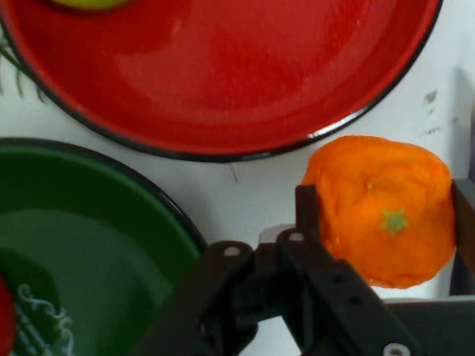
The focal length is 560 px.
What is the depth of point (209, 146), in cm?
27.6
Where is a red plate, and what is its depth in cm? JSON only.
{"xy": [269, 34], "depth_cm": 31.8}
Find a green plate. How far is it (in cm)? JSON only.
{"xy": [97, 246], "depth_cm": 29.2}
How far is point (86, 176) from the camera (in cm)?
28.2
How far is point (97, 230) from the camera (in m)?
0.29
